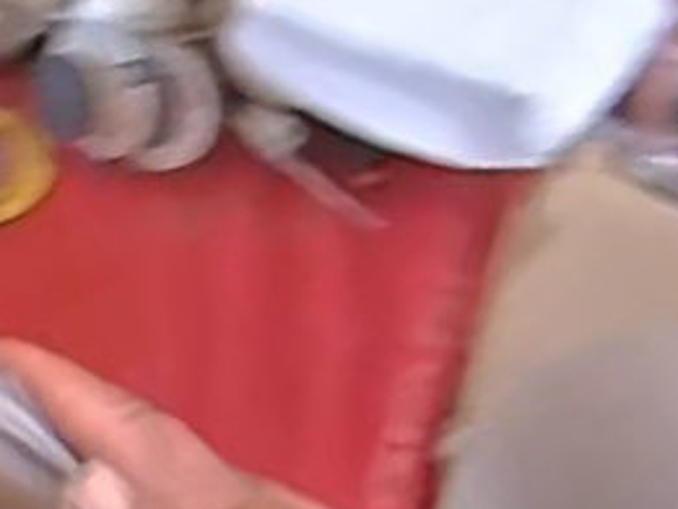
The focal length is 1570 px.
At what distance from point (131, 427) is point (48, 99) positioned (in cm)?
71.4

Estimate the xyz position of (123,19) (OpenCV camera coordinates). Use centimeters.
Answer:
(-14.3, -15.6, 103.1)

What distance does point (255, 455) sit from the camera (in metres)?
0.933

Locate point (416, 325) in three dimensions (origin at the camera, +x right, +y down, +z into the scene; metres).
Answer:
(0.047, 0.044, 0.983)

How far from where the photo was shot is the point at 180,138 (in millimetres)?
1060

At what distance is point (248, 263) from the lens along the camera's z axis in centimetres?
103.0

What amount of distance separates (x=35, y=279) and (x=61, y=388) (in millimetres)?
672

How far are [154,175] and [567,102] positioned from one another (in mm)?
482

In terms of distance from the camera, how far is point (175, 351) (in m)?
0.982

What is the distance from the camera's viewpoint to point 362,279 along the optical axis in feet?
3.327

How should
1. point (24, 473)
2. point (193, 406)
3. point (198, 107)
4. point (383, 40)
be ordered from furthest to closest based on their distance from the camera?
point (198, 107), point (193, 406), point (383, 40), point (24, 473)

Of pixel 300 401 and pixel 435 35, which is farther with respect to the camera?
pixel 300 401

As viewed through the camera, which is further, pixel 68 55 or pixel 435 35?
pixel 68 55

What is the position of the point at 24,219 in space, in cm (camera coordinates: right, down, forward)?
(-21.5, -2.3, 106.0)

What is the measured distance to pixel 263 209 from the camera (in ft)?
3.495

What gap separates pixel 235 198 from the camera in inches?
42.27

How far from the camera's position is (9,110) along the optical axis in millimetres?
1091

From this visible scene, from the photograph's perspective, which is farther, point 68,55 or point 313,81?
point 68,55

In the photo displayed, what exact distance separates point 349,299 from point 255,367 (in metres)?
0.077

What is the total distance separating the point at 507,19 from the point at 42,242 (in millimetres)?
472

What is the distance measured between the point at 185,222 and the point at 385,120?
403 mm

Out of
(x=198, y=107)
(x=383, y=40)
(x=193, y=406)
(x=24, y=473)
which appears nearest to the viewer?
(x=24, y=473)

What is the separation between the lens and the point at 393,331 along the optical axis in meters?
0.984
